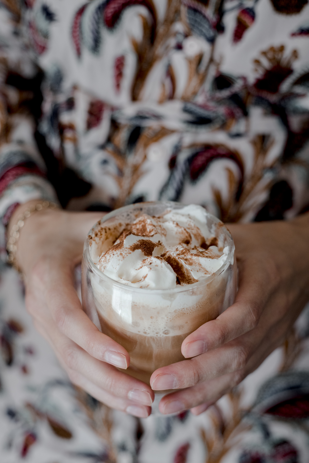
| point 297,181 range from camera | 412 millimetres |
| lens-to-gold bracelet at 17,231 distance | 388 millimetres |
| farther one between the glass cup at 152,307 and point 138,101 | point 138,101 |
| closer to viewer point 279,380 vs the whipped cream swirl at 164,251 | the whipped cream swirl at 164,251 |
| point 22,203 depth value | 402 millimetres |
